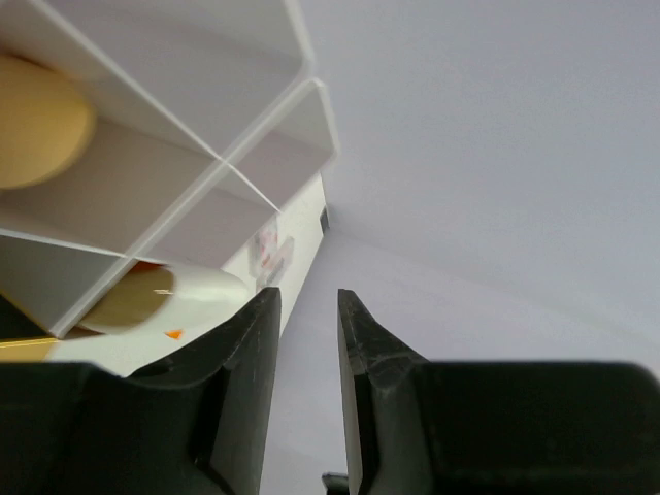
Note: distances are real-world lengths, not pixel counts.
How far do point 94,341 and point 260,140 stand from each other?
0.201 m

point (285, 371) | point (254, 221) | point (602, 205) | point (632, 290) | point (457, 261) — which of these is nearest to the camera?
point (254, 221)

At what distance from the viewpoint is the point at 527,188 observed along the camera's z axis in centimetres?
53.9

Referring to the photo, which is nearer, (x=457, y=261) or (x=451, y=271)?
(x=457, y=261)

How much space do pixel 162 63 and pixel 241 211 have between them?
106mm

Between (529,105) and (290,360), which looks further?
(290,360)

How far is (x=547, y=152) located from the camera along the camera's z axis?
46.0cm

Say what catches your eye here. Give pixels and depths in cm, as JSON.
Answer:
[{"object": "orange white-capped tube", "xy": [176, 294], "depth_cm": 18.8}]

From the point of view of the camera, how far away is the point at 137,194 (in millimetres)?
165

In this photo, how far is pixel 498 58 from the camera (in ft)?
1.224

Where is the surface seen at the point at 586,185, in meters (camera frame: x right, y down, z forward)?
(0.318, -0.080, 0.483)

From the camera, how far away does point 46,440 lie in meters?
0.031

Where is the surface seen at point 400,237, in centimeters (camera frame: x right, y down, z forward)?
(17.6, -3.1, 91.2)

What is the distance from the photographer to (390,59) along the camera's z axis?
432 mm

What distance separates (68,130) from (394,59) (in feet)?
1.259

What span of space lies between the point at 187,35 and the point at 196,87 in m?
0.022

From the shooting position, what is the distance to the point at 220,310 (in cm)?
22.1

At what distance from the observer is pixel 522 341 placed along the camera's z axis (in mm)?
953
